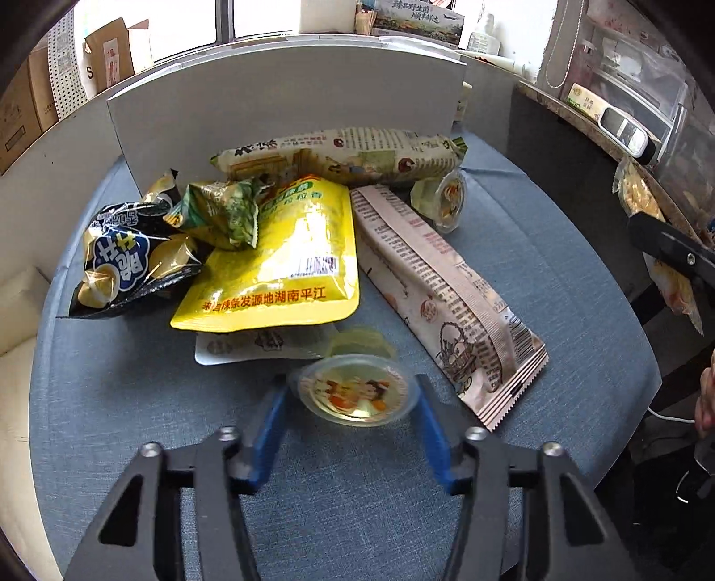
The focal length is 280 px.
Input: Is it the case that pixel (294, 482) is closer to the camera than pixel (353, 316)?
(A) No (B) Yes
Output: (B) Yes
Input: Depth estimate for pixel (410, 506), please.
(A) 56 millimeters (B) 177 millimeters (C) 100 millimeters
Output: (C) 100 millimeters
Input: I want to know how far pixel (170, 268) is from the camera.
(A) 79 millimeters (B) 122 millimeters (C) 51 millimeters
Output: (B) 122 millimeters
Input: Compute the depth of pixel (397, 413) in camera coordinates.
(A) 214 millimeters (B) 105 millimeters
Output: (B) 105 millimeters
